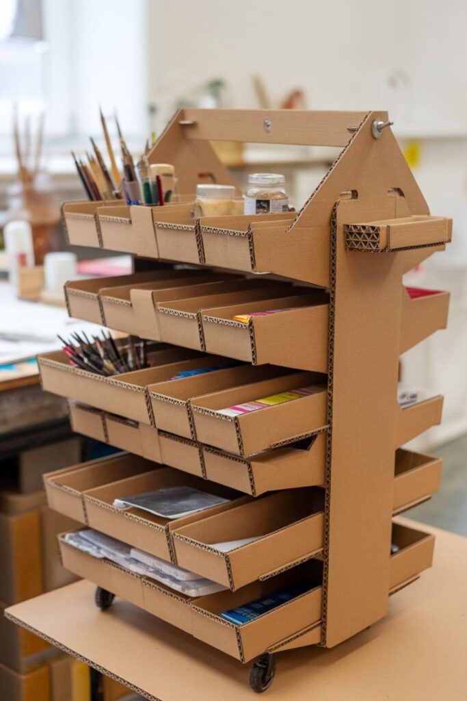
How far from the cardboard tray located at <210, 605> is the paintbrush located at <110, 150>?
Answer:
66 cm
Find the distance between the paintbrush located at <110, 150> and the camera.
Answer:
187 cm
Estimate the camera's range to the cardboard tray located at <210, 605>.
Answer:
167 cm
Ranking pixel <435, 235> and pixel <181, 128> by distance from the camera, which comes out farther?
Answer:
Pixel <181, 128>
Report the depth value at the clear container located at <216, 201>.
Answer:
170 cm
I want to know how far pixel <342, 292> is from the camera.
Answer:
159 cm
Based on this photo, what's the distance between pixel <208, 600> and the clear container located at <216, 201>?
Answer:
52 cm
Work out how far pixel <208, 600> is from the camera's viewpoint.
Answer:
167 cm
